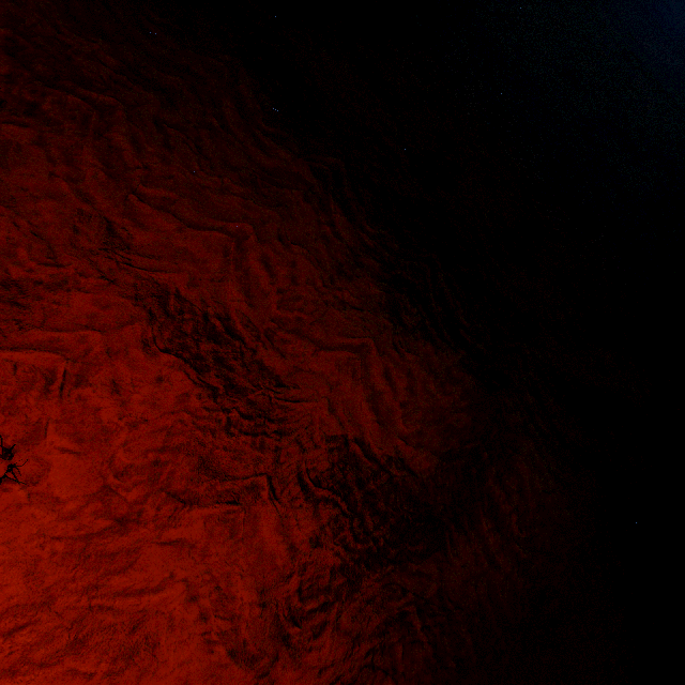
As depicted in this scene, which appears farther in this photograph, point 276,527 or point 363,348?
point 363,348

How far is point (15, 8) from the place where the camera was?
2.48 metres

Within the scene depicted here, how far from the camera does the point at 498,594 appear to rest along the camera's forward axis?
2705 millimetres

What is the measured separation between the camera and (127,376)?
84.9 inches

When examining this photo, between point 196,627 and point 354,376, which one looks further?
point 354,376

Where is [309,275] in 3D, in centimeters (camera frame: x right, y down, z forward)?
(-28, -58, 297)

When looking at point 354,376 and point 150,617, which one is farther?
point 354,376

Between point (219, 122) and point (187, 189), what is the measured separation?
2.83ft

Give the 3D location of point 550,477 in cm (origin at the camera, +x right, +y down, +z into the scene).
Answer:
(203, 132, 334)

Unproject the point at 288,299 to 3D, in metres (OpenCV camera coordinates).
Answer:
(-0.45, -0.36, 2.82)

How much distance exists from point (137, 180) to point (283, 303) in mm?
1421

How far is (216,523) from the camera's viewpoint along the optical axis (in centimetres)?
209

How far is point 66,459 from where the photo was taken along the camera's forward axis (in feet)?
6.21

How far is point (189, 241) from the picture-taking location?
8.57ft

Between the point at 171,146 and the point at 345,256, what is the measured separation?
66.9 inches

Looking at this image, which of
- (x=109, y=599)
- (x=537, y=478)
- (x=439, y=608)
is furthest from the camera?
(x=537, y=478)

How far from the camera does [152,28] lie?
3.13 m

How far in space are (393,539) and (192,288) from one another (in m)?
2.36

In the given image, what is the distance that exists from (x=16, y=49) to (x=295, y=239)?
230 cm

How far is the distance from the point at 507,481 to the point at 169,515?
2.75m

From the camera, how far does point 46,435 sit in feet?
6.21

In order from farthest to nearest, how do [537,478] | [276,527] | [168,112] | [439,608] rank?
[537,478], [168,112], [439,608], [276,527]

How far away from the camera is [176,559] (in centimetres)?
197
